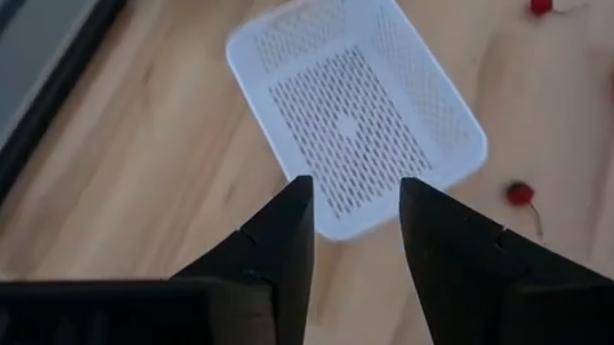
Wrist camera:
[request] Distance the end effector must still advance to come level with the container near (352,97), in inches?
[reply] 11.9 in
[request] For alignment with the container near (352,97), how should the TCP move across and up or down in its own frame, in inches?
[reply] right by 0.8 in and down by 2.2 in
